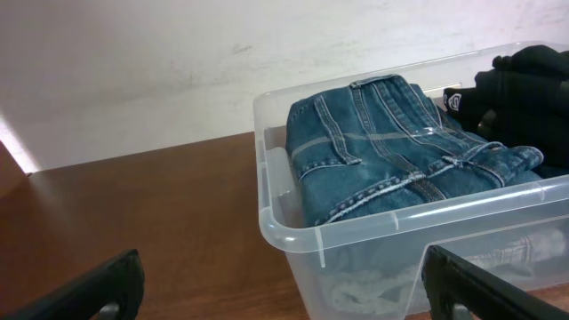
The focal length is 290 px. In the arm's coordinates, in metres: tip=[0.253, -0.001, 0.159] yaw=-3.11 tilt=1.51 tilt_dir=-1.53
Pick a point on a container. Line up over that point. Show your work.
Container: at (284, 236)
Going straight down, the gripper lands: below the picture
Offset right in the picture ≈ -0.010 m
Offset up in the picture ≈ 0.073 m
Picture right, in the arm's axes = (cos(yaw), sin(yaw)) = (cos(-3.11), sin(-3.11)) = (-1.000, -0.032)
Picture up, in the arm's axes = (-sin(yaw), cos(yaw)) = (0.032, -1.000)
Move = offset right × picture right + offset up × picture up = -0.010 × (-1.000, -0.032) + 0.073 × (0.032, -1.000) = (0.012, -0.073) m
Goal = tip + move = (0.253, -0.001) + (0.012, -0.073) = (0.265, -0.074) m
Distance to move = √(0.012² + (-0.073)²) = 0.074 m
Lined up before the move (within 0.02 m)? 0.074 ≥ 0.02, so no
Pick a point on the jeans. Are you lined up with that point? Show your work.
Jeans: at (390, 169)
Going straight down, the gripper lands: below the picture
Offset right in the picture ≈ 0.078 m
Offset up in the picture ≈ 0.138 m
Picture right, in the arm's axes = (cos(yaw), sin(yaw)) = (cos(-3.11), sin(-3.11)) = (-1.000, -0.032)
Picture up, in the arm's axes = (-sin(yaw), cos(yaw)) = (0.032, -1.000)
Move = offset right × picture right + offset up × picture up = 0.078 × (-1.000, -0.032) + 0.138 × (0.032, -1.000) = (-0.074, -0.140) m
Goal = tip + move = (0.253, -0.001) + (-0.074, -0.140) = (0.179, -0.141) m
Distance to move = √((-0.074)² + (-0.140)²) = 0.158 m
Lined up (within 0.02 m)? 0.158 ≥ 0.02, so no
